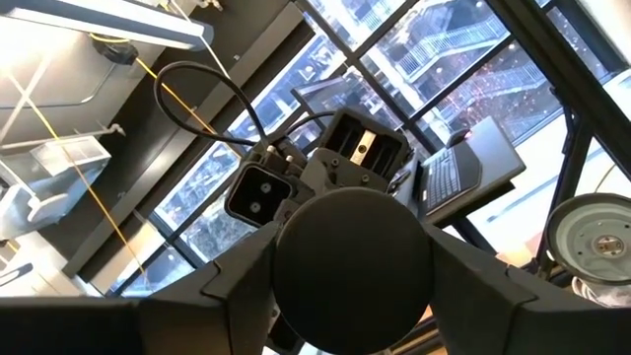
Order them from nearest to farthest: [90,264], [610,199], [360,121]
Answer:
1. [360,121]
2. [610,199]
3. [90,264]

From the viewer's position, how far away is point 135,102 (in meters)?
3.575

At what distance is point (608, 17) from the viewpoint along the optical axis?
2.502m

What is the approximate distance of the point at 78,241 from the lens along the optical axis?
4.325 meters

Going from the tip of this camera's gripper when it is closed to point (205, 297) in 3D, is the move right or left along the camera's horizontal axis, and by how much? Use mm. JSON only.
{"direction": "left", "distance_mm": 31}

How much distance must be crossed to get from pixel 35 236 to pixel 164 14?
4409mm

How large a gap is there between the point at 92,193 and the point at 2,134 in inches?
55.35

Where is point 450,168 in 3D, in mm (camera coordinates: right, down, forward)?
(472, -45, 1141)

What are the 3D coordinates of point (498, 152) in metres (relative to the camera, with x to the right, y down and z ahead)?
(0.562, -0.088, 0.991)

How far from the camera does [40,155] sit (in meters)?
2.912

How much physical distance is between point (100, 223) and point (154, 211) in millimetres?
763

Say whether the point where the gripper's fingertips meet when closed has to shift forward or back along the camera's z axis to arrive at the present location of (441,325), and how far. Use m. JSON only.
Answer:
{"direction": "back", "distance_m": 0.022}

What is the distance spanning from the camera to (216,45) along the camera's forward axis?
3.259m

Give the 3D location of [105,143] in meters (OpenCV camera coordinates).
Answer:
(-2.564, -0.446, 3.797)

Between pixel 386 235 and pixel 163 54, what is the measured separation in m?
3.886

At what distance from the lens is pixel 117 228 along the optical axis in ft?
13.739

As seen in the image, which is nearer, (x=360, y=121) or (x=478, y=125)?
(x=360, y=121)

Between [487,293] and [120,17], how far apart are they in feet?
6.128

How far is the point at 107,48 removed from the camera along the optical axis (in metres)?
2.451

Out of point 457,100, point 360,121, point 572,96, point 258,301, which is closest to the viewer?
point 258,301

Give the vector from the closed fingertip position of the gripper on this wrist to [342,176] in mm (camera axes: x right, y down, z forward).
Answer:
(8, -22, 125)

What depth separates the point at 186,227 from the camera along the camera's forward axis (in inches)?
161.14

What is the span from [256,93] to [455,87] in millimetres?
2056

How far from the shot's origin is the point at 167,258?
14.074 ft

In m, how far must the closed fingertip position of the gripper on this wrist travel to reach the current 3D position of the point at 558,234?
0.454

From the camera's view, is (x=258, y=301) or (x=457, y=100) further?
(x=457, y=100)
